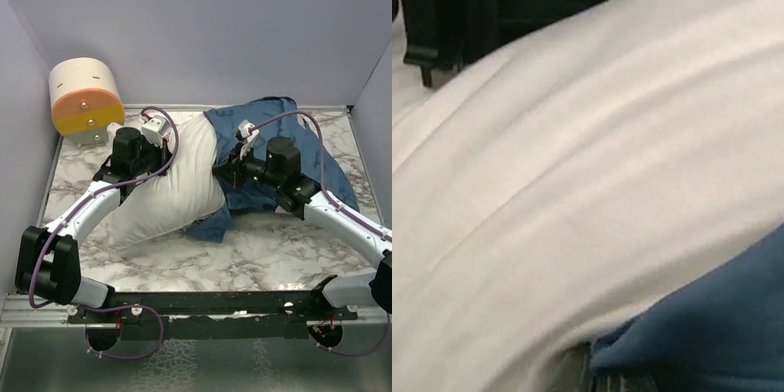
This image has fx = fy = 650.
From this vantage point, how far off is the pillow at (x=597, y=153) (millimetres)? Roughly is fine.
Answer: 149mm
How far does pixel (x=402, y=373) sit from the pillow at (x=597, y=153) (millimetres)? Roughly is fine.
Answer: 74mm
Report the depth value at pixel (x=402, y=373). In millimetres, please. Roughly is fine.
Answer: 163mm
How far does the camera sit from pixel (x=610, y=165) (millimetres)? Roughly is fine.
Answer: 146mm
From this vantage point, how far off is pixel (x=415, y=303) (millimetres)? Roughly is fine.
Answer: 163mm
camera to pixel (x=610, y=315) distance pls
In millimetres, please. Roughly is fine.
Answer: 137mm
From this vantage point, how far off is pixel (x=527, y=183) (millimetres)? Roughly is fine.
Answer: 155mm
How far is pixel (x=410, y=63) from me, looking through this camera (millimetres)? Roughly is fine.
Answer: 205mm
